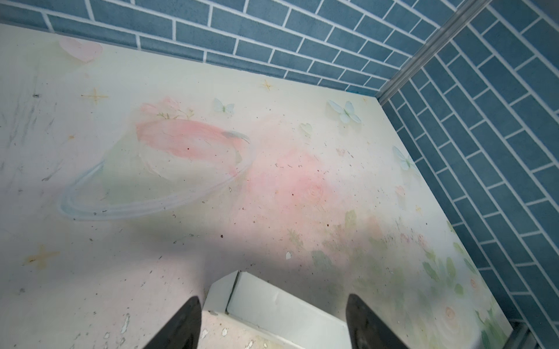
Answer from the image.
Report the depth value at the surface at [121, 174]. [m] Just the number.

0.27

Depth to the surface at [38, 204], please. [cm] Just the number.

22

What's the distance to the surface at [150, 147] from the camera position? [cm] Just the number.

30

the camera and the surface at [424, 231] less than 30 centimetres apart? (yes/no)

No

